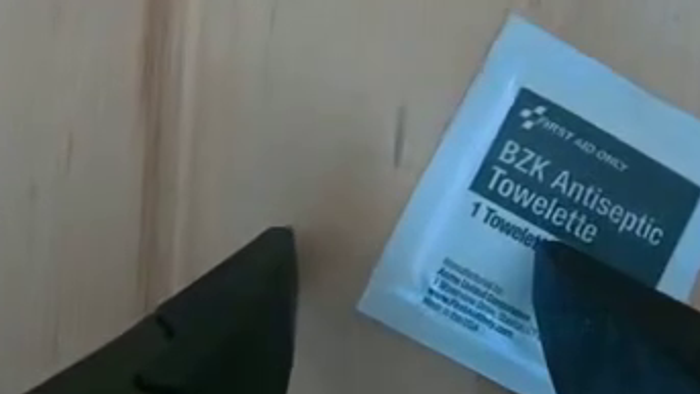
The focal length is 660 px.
The depth of pixel <247, 92> is 92 mm.
The range from the camera to pixel <280, 47> is 92 mm.
Looking through the camera, pixel <554, 203> is about 96 mm away.
The camera sees pixel <133, 29> at a depth of 90 mm.
A straight line from pixel <429, 80> to pixel <247, 92> would be 26 mm long.
Pixel <486, 331> lies at roughly 97 mm from the camera.
The z-distance from the camera to pixel <429, 80> is 94 mm.
Pixel <198, 31> sits 91 mm from the camera.
